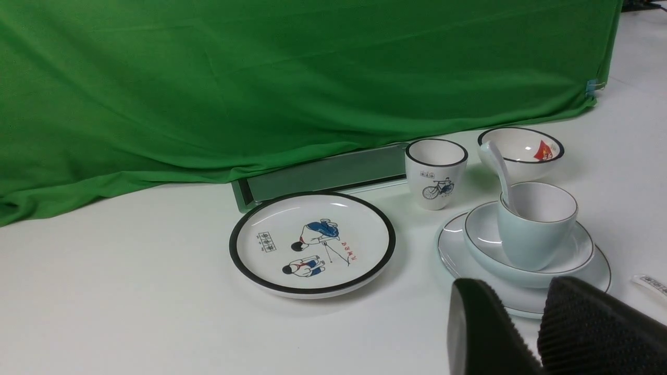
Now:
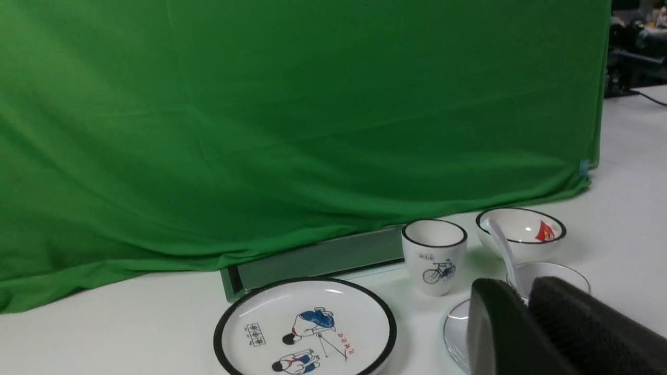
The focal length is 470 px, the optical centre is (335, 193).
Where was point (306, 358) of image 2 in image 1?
[313, 263]
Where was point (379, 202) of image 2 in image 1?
[384, 120]
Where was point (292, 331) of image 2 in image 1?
[299, 239]
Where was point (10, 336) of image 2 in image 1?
[40, 239]
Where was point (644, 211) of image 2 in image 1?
[644, 132]
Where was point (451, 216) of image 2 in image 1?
[454, 134]
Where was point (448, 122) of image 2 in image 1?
[458, 38]
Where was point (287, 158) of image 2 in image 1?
[294, 74]
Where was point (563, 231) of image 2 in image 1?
[561, 151]
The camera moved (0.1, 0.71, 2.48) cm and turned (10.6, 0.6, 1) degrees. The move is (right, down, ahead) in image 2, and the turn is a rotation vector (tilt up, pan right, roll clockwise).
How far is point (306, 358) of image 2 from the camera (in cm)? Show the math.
In image 1: (313, 263)
Lens distortion: small
Without the rotation = (313, 263) rotated by (-10.6, -0.6, -1) degrees = (309, 356)
Disparity in x = 309 - 306 = 3 px, too small to triangulate
Depth by eye ≈ 47.6 cm
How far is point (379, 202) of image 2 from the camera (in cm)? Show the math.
In image 1: (384, 120)
Lens distortion: small
Without the rotation = (384, 120) rotated by (-10.6, -0.6, -1) degrees = (378, 207)
Disparity in y = 207 - 202 = 5 px, too small to triangulate
Depth by eye ≈ 75.3 cm
